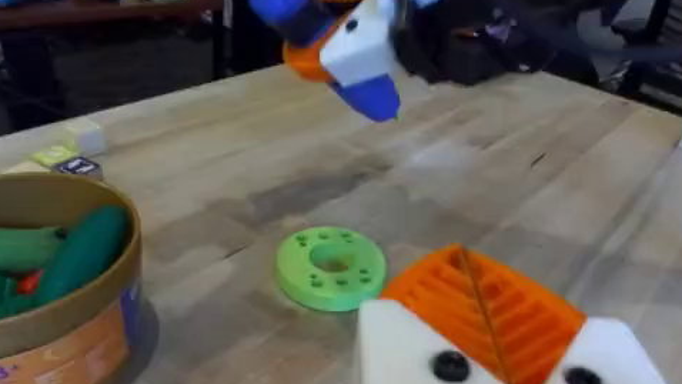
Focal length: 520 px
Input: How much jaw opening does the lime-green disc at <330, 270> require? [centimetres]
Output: About 8.8 cm.
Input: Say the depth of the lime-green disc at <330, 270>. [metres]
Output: Roughly 0.424 m.
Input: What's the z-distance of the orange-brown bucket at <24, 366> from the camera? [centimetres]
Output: 25.2 cm, roughly.
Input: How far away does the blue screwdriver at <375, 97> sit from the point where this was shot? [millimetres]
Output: Estimated at 380 mm.
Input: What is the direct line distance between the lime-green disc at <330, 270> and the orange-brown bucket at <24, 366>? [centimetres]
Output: Approximately 23.0 cm.
